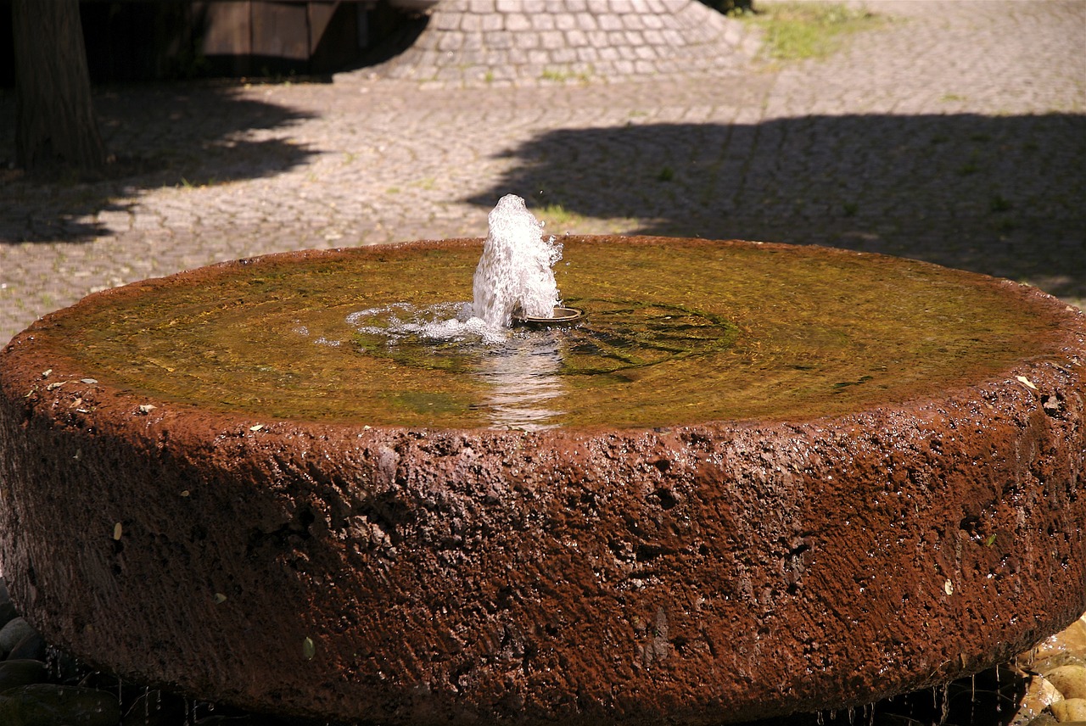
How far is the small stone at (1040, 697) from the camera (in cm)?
304.9
